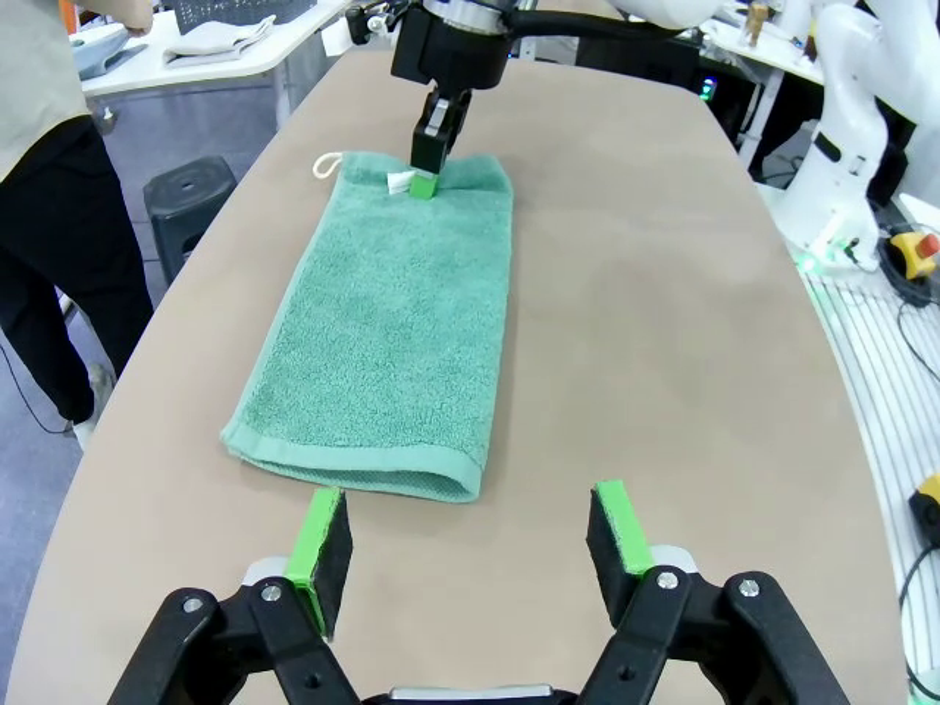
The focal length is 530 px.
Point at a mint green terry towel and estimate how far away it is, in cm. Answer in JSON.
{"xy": [370, 392], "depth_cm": 35.8}
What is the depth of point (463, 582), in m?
0.284
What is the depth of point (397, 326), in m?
0.396
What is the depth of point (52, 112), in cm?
52.4
